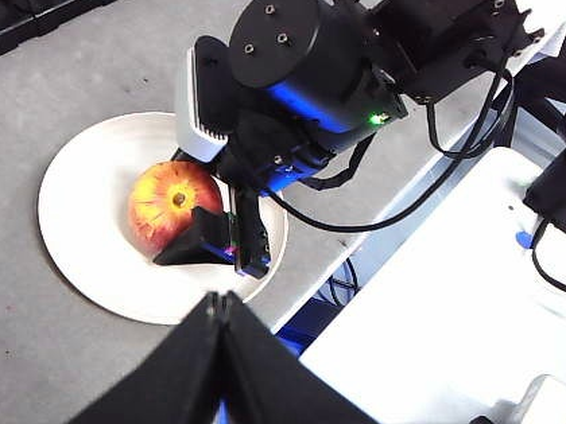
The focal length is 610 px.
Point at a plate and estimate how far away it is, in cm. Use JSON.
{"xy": [92, 174], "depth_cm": 50.7}
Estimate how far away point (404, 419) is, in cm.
45.0
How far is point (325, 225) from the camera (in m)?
0.51
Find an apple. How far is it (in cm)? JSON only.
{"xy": [173, 187], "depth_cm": 45.6}
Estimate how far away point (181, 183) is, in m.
0.46
